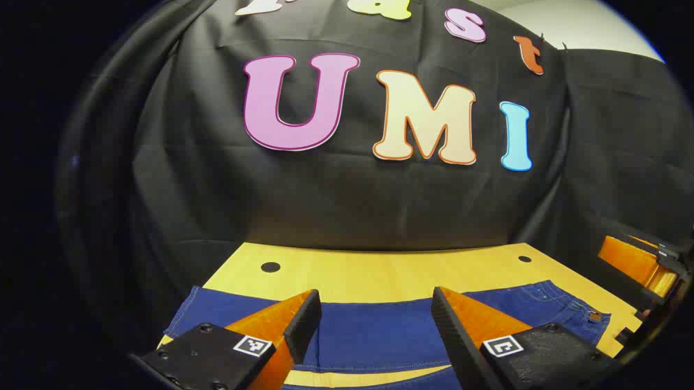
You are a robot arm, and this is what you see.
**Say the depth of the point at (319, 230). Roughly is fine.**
about 63 cm

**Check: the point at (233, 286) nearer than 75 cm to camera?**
yes

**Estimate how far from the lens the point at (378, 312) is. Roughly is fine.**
about 38 cm

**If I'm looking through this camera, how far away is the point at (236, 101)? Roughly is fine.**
about 50 cm

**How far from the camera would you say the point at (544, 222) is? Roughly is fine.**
about 64 cm

